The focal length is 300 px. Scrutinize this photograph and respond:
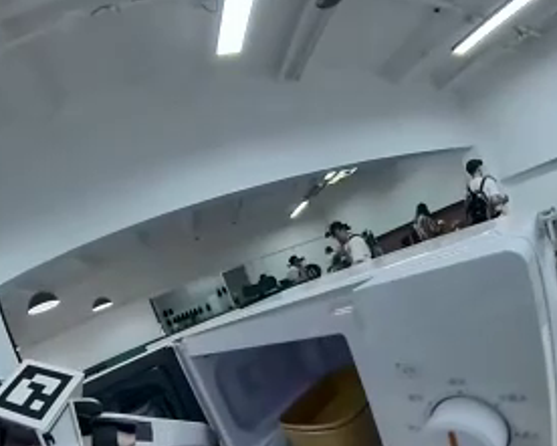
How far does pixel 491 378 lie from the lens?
9.6 centimetres

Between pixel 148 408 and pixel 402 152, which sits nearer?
pixel 148 408

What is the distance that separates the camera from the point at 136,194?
9.472ft

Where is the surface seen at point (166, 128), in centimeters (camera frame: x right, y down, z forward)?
(-111.5, -99.4, 313.3)

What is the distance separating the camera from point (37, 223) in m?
2.564

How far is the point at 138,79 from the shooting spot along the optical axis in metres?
3.009

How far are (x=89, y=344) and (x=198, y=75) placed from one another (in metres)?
3.609

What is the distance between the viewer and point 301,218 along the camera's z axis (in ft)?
15.775

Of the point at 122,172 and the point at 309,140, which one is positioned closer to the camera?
the point at 122,172

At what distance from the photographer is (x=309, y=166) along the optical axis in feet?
11.463

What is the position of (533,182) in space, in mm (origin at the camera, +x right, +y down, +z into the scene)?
(3511, -808, 3660)

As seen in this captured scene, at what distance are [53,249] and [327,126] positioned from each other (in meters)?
3.156

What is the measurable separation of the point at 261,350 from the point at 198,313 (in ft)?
12.503

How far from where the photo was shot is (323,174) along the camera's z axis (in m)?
3.650

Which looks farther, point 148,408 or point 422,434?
point 148,408

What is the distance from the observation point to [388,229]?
4.764 m

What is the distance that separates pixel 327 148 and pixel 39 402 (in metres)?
3.660

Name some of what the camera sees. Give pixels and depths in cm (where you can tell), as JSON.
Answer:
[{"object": "container", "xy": [329, 418]}, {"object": "control panel", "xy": [455, 404], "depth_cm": 10.4}]
